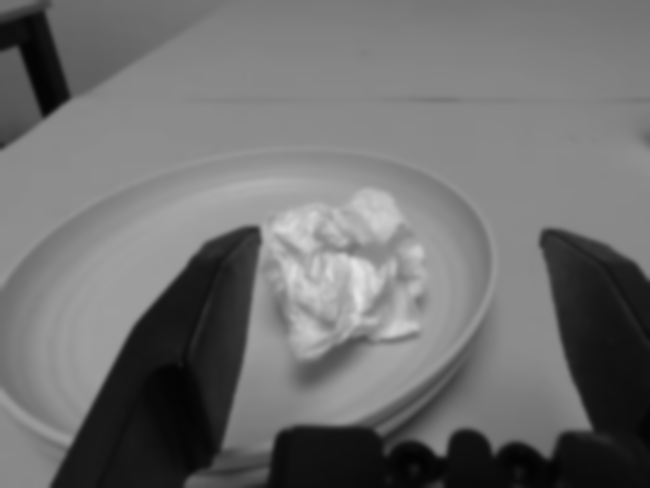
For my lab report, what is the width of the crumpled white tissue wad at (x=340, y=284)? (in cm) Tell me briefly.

It measures about 4.5cm.

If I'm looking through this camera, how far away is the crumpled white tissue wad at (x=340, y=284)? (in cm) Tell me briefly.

Somewhere near 15.4cm.

